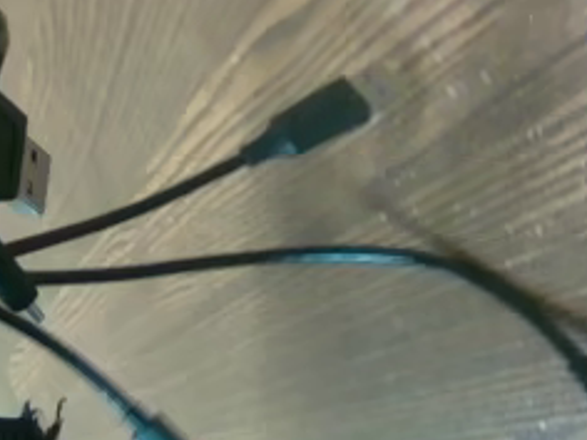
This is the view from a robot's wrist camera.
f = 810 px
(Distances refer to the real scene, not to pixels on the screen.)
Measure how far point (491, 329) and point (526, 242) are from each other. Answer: Around 3.4 cm, point to point.
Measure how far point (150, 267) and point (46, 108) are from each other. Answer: Around 13.7 cm, point to point.
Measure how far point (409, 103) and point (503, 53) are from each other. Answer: Around 3.7 cm, point to point.
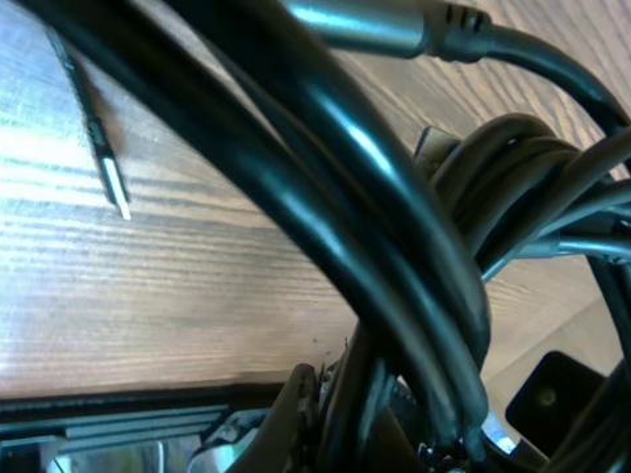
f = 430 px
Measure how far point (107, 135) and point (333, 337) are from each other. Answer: Around 29.0 cm, point to point.
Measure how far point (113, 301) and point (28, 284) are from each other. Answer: Around 4.7 cm, point to point.
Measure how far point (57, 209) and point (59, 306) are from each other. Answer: Around 7.4 cm, point to point.
